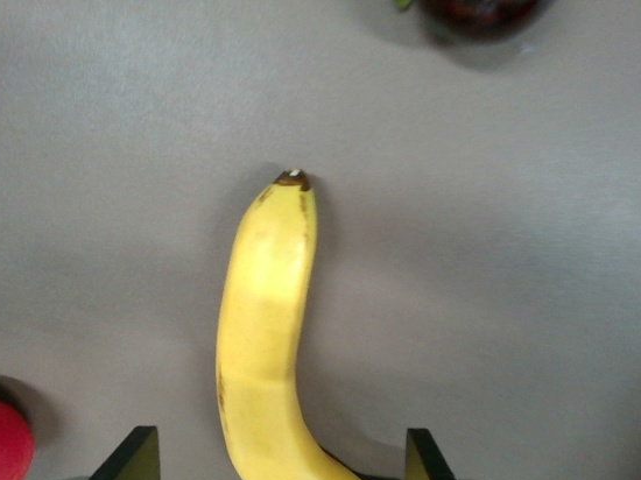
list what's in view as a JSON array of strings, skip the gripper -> ["yellow banana", "red rounded object, partly in view", "dark shiny rounded object with a bit of green, partly in view", "grey surface"]
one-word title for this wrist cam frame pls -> Banana
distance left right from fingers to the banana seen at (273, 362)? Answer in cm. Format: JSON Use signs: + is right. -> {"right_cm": -0.6}
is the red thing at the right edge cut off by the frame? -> It's cut off, but at the left edge.
